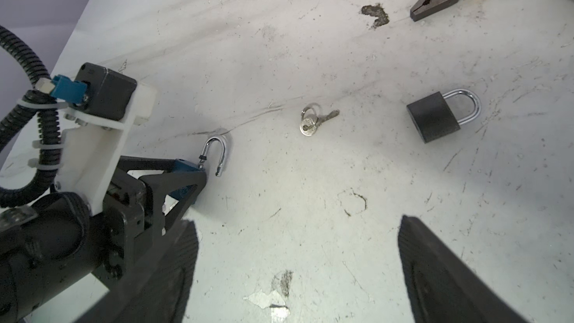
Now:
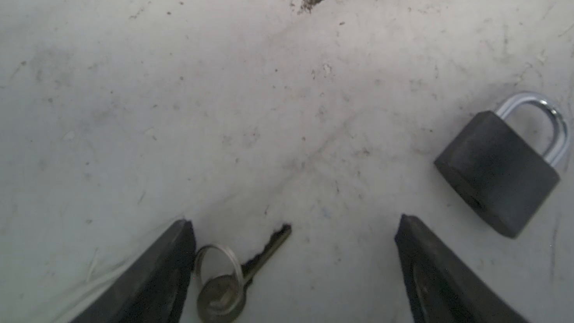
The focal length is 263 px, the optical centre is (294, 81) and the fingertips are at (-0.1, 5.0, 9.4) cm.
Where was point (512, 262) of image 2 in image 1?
[427, 157]
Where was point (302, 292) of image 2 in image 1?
[336, 136]
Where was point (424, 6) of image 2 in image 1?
[435, 37]
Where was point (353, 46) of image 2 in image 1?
[389, 49]
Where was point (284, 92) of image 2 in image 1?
[351, 62]
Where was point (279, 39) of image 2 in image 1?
[356, 39]
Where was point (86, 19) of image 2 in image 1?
[283, 16]
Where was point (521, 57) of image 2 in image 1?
[480, 74]
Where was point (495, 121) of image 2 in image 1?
[439, 97]
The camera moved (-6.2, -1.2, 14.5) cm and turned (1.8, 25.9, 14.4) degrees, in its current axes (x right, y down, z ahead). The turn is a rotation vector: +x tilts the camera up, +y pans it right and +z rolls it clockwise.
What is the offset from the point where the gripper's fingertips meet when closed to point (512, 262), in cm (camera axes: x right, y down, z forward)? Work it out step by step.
Same point in image 1: (427, 157)
Lens distortion: small
Corrected for the turn = (427, 157) rotated by (-1.8, -25.9, -14.4) degrees = (313, 139)
Disparity in x = 313 - 512 = -199 px
Pixels from centre = 313 - 294 = 19 px
Depth = (focal length * move right - pixels from centre * move ahead) / disparity = (263 * (-6.2) - 19 * 14.5) / (-199) = (-1630.6 - 275.5) / (-199) = -1906.1 / (-199) = 9.6 cm
Right of the camera ~ 8.0 cm
Down from the camera ~ 6.2 cm
From the fingertips = (right, down, depth) - fingertips = (8.0, 6.2, 9.6) - (-0.1, 5.0, 9.4) = (8.1, 1.2, 0.2) cm
Is that point where the fingertips would close? no
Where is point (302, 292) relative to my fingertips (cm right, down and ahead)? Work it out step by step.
Same point in image 1: (336, 136)
Lens distortion: small
Corrected for the turn = (336, 136) rotated by (-1.8, -25.9, -14.4) degrees = (230, 149)
Disparity in y = 149 - 292 = -143 px
Pixels from centre = 149 - 81 = 68 px
Depth = (focal length * move down - pixels from centre * move ahead) / disparity = (263 * (-1.2) - 68 * 14.5) / (-143) = (-315.6 - 986) / (-143) = -1301.6 / (-143) = 9.1 cm
Right of the camera ~ 0.3 cm
Down from the camera ~ 6.8 cm
From the fingertips = (right, down, depth) - fingertips = (0.3, 6.8, 9.1) - (-0.1, 5.0, 9.4) = (0.4, 1.8, -0.3) cm
Is that point where the fingertips would close? maybe
